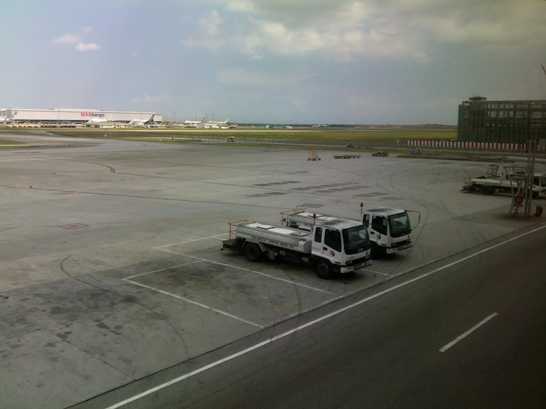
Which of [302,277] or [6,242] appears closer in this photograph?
[302,277]

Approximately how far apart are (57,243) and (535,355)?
2366cm

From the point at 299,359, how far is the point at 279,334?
203 centimetres

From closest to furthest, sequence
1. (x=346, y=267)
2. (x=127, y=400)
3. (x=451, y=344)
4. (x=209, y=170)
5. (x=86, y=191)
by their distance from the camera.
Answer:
(x=127, y=400)
(x=451, y=344)
(x=346, y=267)
(x=86, y=191)
(x=209, y=170)

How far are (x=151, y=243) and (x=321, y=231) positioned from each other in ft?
35.4

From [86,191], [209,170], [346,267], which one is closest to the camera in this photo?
[346,267]

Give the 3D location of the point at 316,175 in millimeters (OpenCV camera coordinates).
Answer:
(5713, -3774, 61750)

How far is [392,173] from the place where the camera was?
6488cm

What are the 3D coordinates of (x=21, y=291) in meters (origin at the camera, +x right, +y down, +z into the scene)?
(-10.01, 3.45, 18.92)

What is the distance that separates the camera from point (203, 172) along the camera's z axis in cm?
6306

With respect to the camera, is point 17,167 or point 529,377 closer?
point 529,377

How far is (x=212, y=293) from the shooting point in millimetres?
19078

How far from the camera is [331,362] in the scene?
514 inches

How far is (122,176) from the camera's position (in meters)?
58.6

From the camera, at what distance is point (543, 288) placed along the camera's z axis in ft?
64.1

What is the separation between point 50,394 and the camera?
11617 mm

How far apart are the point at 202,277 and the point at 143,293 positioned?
3063mm

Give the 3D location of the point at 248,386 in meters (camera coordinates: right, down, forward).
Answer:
(-0.62, 4.53, 11.82)

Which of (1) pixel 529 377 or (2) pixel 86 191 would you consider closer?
(1) pixel 529 377

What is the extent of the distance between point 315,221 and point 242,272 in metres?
4.36

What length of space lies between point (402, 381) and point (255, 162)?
67.0 m

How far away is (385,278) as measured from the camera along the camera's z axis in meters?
21.5

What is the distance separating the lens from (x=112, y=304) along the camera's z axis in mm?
17672
